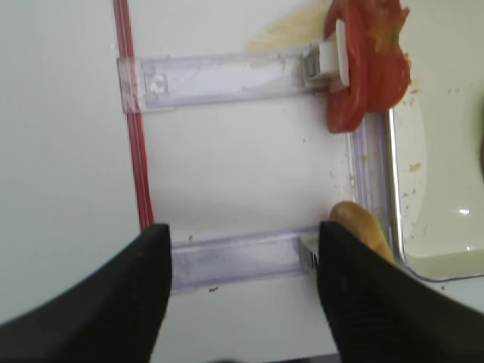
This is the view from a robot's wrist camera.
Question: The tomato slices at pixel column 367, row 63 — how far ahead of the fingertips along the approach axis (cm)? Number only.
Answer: 14.0

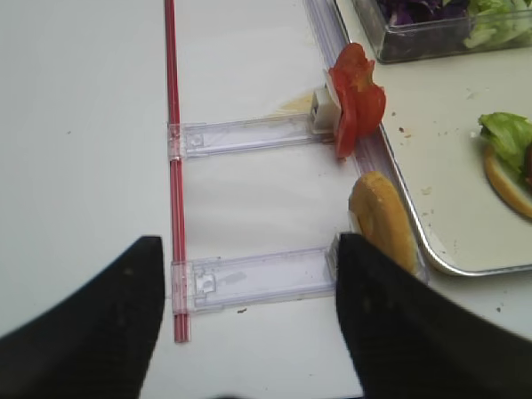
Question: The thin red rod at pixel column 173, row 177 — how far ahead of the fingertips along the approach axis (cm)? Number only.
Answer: 25.2

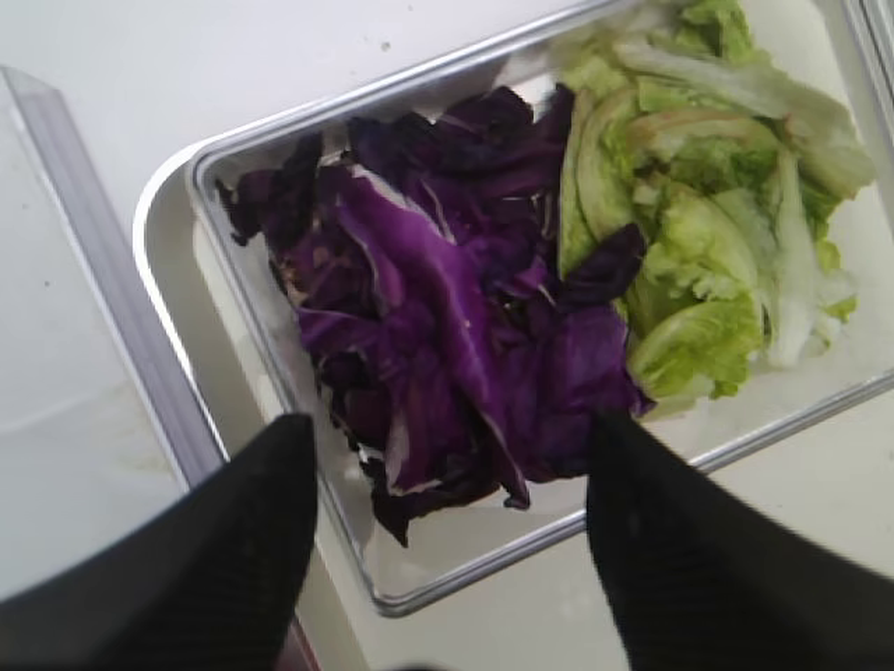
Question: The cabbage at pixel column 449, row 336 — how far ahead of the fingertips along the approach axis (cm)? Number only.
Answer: 7.5

